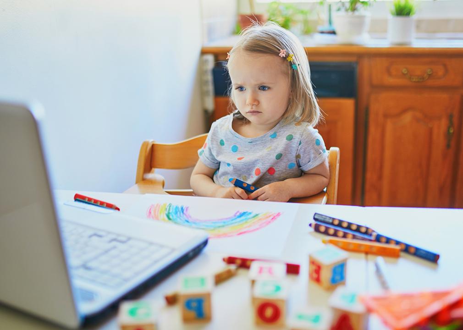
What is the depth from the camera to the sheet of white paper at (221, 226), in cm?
82.5
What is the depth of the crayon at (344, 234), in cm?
73.5
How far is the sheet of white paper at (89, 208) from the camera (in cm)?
85.5
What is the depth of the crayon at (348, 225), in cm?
74.7
